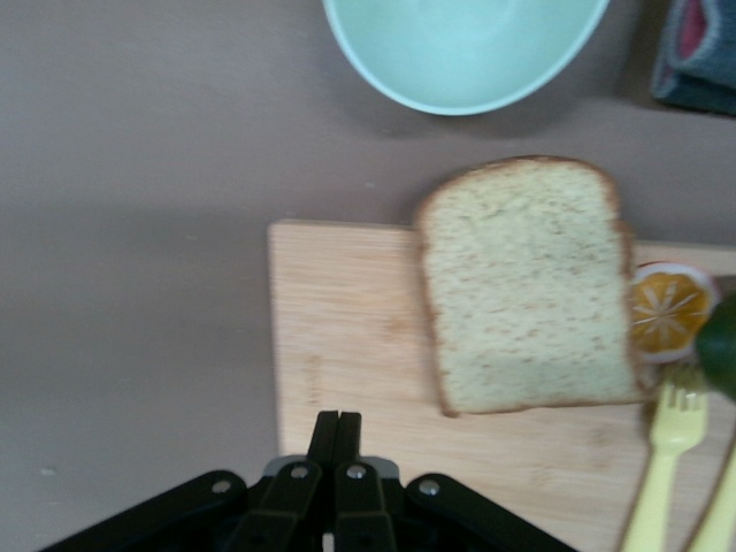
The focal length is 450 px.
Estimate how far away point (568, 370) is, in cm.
25.1
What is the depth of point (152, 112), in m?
0.285
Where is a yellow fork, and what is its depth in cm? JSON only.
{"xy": [669, 454], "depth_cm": 25.9}
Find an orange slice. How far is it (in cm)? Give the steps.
Position in the image: (667, 312)
Edge pixels: (675, 263), (675, 360)
Span in the image = 360 - 263 = 97 px
Actual span ~ 5.5 cm
Distance from the camera = focal length * actual span / span in the image = 450 * 5.5 / 97 = 25.5 cm
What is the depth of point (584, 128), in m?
0.240
